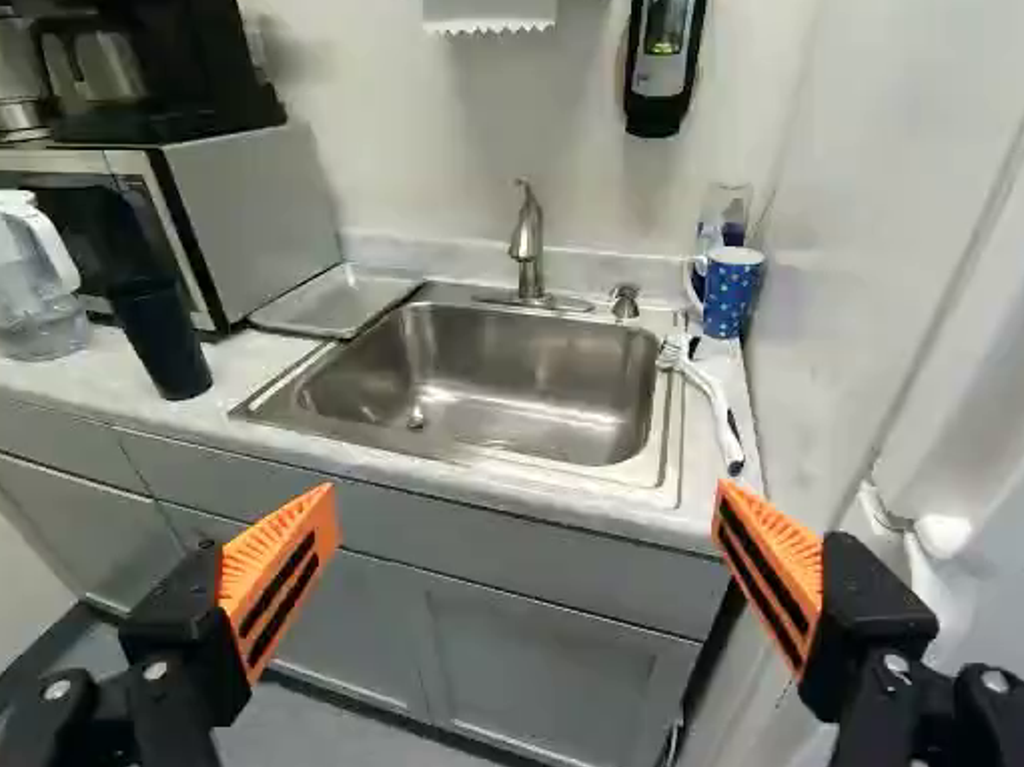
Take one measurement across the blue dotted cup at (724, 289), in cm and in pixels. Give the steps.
Physical size ≈ 15.0 cm
Opposite edges: (724, 247), (724, 337)
Size in pixels = 337 − 247 = 90 px
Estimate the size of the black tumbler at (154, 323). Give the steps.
Physical size ≈ 16.9 cm
Opposite edges: (138, 282), (184, 397)
Size in pixels = √((184 − 138)² + (397 − 282)²) = 124 px
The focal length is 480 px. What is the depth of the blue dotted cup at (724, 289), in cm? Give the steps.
Distance = focal length × physical size / size in pixels = 480 × 15.0 / 90 = 80.0 cm
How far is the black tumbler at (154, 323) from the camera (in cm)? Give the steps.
Distance = focal length × physical size / size in pixels = 480 × 16.9 / 124 = 65.4 cm
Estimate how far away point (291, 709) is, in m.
1.064
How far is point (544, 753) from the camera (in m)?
0.916
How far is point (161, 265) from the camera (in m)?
0.781
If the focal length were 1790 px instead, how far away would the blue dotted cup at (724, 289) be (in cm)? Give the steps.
Distance = focal length × physical size / size in pixels = 1790 × 15.0 / 90 = 298.3 cm
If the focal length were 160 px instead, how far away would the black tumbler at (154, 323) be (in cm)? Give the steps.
Distance = focal length × physical size / size in pixels = 160 × 16.9 / 124 = 21.8 cm
